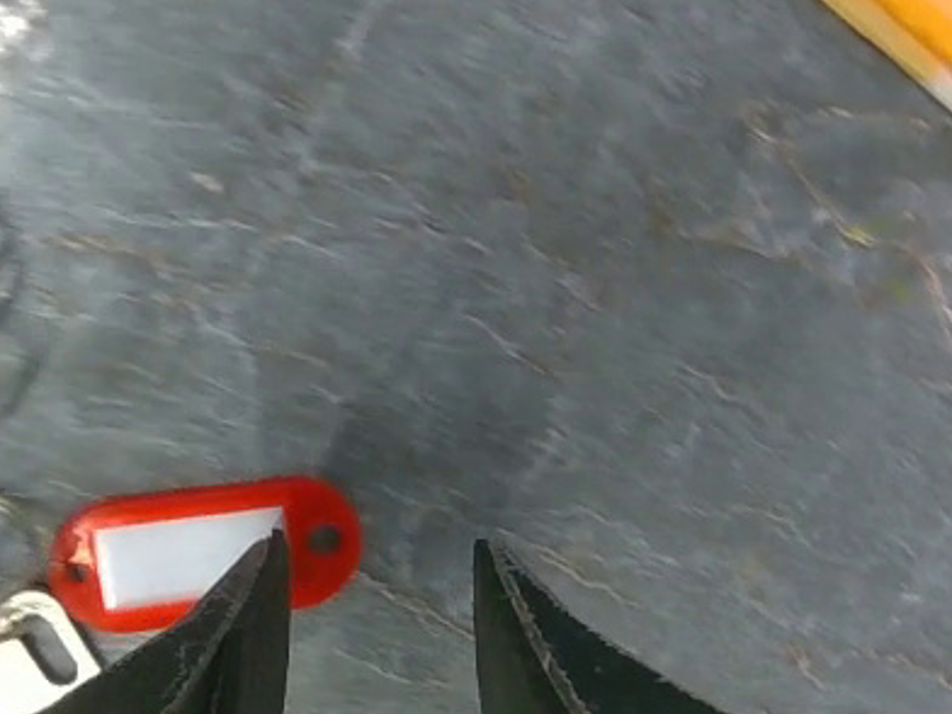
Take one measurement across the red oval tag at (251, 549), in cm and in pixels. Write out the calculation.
Physical size ≈ 4.9 cm
Opposite edges: (50, 574), (361, 536)
Size in pixels = √((361 − 50)² + (574 − 536)²) = 313 px
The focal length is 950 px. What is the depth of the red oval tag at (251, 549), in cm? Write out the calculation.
Distance = focal length × physical size ÷ size in pixels = 950 × 4.9 ÷ 313 = 14.9 cm
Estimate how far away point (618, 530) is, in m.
0.159
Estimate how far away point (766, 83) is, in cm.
14.1
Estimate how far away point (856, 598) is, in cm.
16.9
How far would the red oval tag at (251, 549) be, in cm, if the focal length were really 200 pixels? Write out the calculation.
Distance = focal length × physical size ÷ size in pixels = 200 × 4.9 ÷ 313 = 3.1 cm
